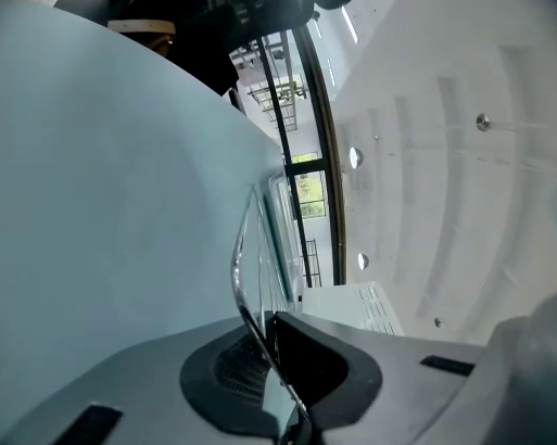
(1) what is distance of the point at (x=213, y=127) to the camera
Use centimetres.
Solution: I'd estimate 14.7 centimetres.
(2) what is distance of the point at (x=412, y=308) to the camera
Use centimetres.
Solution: I'd estimate 359.9 centimetres.
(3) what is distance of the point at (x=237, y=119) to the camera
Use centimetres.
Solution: I'd estimate 21.7 centimetres.
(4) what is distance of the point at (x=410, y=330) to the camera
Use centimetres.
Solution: I'd estimate 300.3 centimetres.
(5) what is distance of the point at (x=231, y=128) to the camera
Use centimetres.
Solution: I'd estimate 19.4 centimetres.
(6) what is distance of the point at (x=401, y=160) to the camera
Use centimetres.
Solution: I'd estimate 343.4 centimetres.
